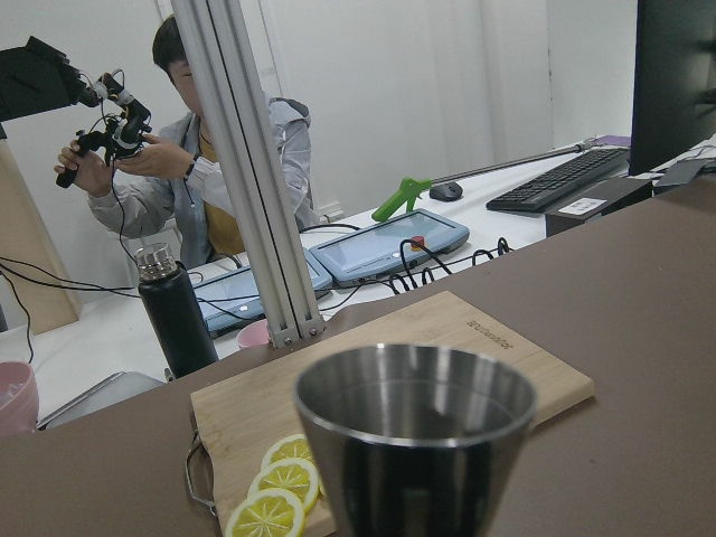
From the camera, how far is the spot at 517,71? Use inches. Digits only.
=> 92.1
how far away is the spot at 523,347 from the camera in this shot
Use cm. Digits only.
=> 52.0
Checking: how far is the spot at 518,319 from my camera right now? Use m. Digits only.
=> 0.598
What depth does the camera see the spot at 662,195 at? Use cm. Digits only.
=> 84.3
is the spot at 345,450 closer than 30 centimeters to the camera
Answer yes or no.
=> Yes.
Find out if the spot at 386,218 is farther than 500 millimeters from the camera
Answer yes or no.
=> Yes.
